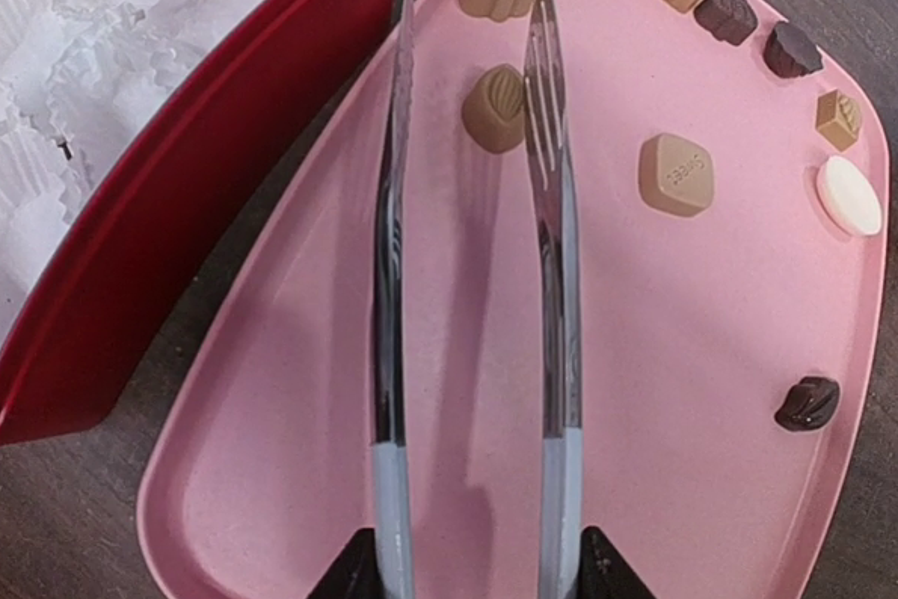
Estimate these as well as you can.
1. With pixel x growing to the right, is the chocolate at (811, 405)'s x-coordinate larger or smaller than the gripper's in the camera image?
larger
2. In the camera image, with column numbers increasing rightward, does the chocolate at (811, 405) have a larger or smaller column number than the gripper?
larger
3. Which side should I shove the pink tray at (726, 304) from, left or right, so it slides out of the frame across the closer side edge?
left
